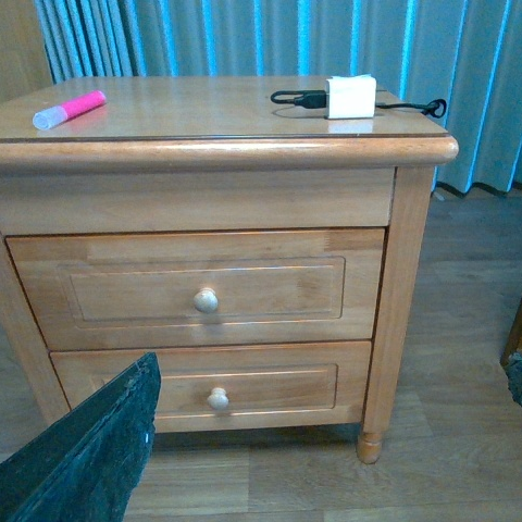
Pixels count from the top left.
(1) From where the camera stands, is the drawer at pixel x=101, y=293 or the pink marker closer?
Solution: the pink marker
(2) From the image, estimate how long the drawer at pixel x=101, y=293 really is.
Solution: approx. 14.6 inches
